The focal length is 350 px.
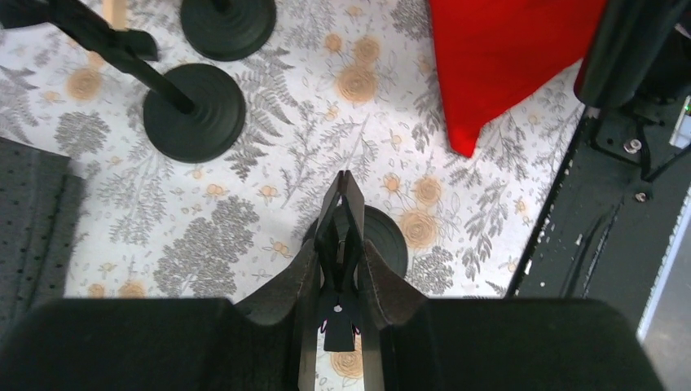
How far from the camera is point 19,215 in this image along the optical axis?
363 mm

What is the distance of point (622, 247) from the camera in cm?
35.2

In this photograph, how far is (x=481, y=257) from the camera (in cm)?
35.9

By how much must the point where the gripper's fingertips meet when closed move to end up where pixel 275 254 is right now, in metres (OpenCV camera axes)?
(-0.074, 0.039, 0.218)

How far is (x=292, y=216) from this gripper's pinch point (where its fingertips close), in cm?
23.0

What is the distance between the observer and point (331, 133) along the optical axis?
0.382 meters

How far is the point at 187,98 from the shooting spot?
0.355m

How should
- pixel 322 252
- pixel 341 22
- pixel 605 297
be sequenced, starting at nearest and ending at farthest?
pixel 322 252 → pixel 605 297 → pixel 341 22

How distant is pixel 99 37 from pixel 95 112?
0.203 meters

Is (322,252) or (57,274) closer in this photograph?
(322,252)

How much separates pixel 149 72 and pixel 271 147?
0.441 feet

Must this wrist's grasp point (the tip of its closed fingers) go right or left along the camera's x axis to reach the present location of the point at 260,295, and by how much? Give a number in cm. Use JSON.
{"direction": "left", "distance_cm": 1.9}

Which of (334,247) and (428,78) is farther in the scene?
(428,78)

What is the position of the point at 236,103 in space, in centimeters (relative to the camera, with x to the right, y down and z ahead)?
(-12.0, -10.4, 37.8)

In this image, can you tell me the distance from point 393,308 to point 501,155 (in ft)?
1.119

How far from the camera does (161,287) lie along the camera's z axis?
36.8cm

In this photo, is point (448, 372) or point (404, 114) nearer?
point (448, 372)

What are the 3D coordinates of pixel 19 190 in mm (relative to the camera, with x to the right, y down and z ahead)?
(-348, -10, 369)

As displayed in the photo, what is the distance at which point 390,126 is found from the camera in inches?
14.98

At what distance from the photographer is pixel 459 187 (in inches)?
14.55

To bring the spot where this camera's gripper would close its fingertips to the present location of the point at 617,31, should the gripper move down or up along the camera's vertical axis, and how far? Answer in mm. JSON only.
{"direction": "up", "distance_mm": 108}

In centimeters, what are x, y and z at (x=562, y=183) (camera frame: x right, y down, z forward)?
(22.5, -1.6, 36.4)

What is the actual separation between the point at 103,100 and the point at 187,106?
0.405 ft

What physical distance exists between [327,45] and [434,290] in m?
0.292

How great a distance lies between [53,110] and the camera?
398mm

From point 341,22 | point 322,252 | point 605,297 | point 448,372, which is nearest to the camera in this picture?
point 448,372

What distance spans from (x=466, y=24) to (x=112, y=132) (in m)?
0.414
